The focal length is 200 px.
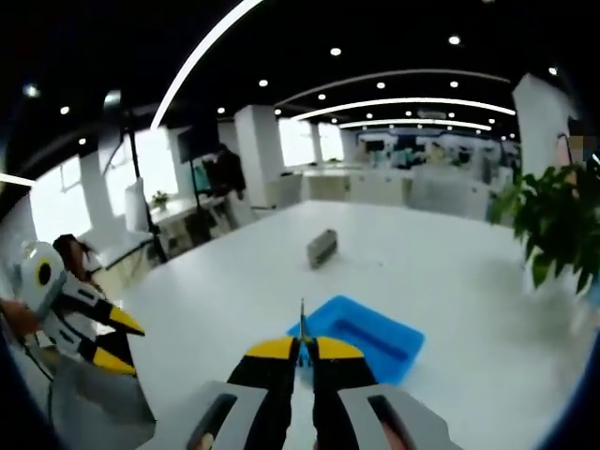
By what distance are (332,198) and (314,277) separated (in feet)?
10.182

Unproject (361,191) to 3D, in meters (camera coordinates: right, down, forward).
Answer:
(0.797, -0.641, 2.575)

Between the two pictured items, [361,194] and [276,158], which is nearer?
[361,194]

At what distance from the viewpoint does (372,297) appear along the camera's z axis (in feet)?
1.283

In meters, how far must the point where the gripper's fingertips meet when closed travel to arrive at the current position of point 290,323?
0.251

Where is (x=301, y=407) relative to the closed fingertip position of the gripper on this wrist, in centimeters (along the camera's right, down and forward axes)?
(-0.6, 16.6, 7.2)

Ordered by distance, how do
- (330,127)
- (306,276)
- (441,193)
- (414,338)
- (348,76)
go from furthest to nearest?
(330,127)
(348,76)
(441,193)
(306,276)
(414,338)

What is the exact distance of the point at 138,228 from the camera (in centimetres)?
63.6

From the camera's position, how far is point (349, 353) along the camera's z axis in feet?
0.269

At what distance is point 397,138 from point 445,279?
17.335ft

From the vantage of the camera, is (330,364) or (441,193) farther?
(441,193)

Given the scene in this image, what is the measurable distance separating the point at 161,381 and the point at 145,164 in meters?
4.366

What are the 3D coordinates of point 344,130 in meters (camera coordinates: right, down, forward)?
(1.202, -3.113, 5.042)

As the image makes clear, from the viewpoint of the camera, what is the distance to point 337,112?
4.695 meters

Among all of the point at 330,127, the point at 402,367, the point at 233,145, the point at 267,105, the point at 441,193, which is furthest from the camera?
the point at 330,127

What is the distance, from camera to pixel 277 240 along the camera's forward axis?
73.9 centimetres

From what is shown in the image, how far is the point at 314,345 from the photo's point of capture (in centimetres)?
9.2

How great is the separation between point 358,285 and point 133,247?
832 mm

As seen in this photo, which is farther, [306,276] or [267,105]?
[267,105]

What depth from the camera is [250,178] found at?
389.4cm

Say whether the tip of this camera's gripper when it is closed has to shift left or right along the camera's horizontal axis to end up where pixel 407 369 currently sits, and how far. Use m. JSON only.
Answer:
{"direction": "right", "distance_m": 0.126}

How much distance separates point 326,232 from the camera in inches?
21.90

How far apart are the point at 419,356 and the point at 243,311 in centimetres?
35.3

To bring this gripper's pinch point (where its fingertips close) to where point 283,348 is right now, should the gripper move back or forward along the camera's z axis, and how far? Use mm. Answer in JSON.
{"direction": "back", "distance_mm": 39}

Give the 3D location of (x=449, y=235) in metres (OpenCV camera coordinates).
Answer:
(0.540, -0.011, 0.588)

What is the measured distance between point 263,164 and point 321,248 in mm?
3611

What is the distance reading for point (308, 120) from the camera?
4841 mm
